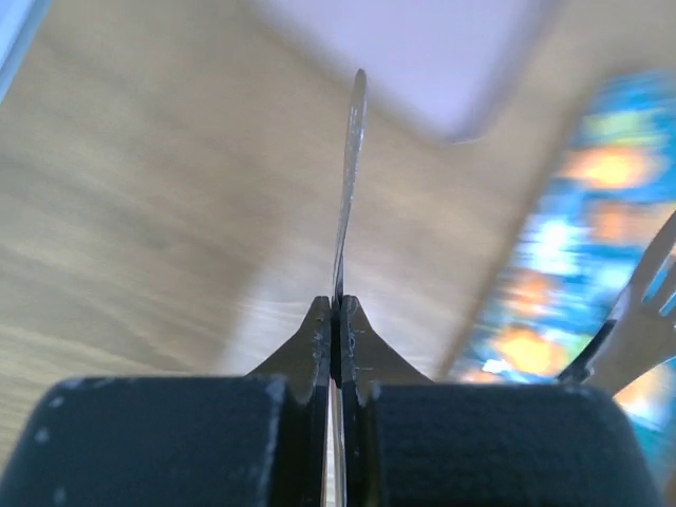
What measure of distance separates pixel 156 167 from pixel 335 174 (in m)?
0.12

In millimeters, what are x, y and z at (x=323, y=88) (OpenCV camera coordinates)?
(-13, -119, 291)

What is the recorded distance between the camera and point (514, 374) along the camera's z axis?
0.36m

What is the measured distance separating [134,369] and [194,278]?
0.07 meters

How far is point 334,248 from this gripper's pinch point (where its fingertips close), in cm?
16.2

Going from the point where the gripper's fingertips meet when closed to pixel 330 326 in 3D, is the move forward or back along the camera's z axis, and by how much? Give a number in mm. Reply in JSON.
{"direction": "back", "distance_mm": 39}

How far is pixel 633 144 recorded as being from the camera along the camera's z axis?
1.218ft

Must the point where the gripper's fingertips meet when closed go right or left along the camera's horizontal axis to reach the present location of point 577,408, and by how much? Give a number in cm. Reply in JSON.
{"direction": "right", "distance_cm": 2.0}

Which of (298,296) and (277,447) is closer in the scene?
(277,447)

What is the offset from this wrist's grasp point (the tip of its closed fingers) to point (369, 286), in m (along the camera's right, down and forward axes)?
(0.023, 0.006, 0.173)

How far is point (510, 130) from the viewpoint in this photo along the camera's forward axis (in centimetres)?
34.0

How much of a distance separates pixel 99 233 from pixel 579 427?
0.29m

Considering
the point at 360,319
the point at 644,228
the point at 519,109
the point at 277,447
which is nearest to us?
the point at 277,447

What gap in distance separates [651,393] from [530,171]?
0.814ft

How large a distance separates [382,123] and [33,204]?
0.777 ft

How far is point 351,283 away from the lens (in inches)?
12.51

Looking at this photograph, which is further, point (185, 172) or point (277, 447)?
point (185, 172)

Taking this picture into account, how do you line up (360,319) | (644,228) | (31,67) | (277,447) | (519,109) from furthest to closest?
(644,228) > (519,109) > (31,67) > (360,319) > (277,447)

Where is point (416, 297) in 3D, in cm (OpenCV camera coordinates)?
(6.1, 3.3, 33.6)

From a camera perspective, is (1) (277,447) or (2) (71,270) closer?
(1) (277,447)

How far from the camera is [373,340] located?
0.326 feet

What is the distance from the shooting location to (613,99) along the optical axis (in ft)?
1.19

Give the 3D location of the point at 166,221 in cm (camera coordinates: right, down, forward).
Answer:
(-11.7, -2.4, 27.4)

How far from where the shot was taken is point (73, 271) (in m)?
0.26

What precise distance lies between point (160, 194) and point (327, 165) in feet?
0.38

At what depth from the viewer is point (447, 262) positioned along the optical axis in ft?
1.11

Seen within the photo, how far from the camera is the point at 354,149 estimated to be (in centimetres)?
30.1
